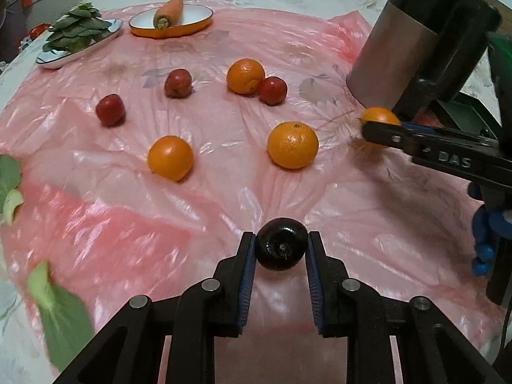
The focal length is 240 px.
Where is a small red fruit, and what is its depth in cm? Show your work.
Position in the image: (273, 89)
Endpoints: (258, 90), (287, 90)
Size in the image = 287 − 258 = 29 px
Physical size ≈ 3.3 cm
Distance = focal length × physical size ÷ size in the image = 240 × 3.3 ÷ 29 = 27.3 cm
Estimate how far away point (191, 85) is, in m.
0.259
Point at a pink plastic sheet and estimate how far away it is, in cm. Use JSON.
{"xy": [119, 232], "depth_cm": 13.9}
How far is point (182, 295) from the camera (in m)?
0.069
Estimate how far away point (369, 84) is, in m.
0.320
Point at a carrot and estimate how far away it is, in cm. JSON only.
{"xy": [167, 17], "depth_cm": 30.9}
